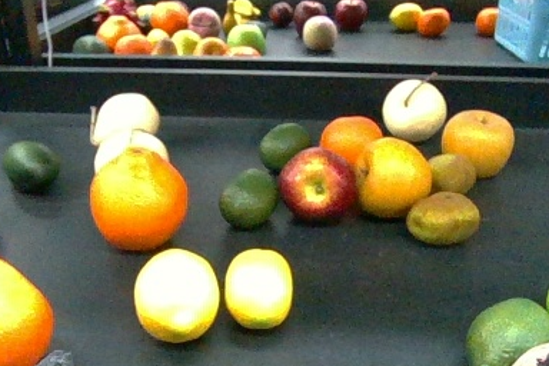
Moving the rounder yellow fruit seen at 176,295 the least distance sideways to touch a side border, which border, left or right, would it touch?
left

Would a gripper nudging the rounder yellow fruit seen at 176,295 straight to the image's closest side edge push it right or left?
left

